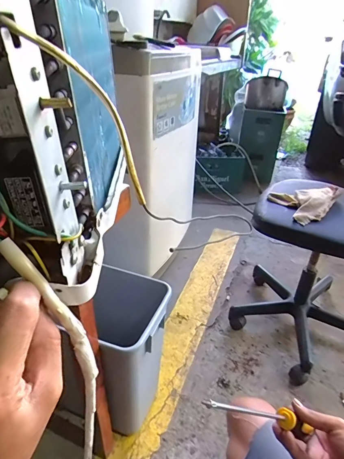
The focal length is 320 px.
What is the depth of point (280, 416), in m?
0.414
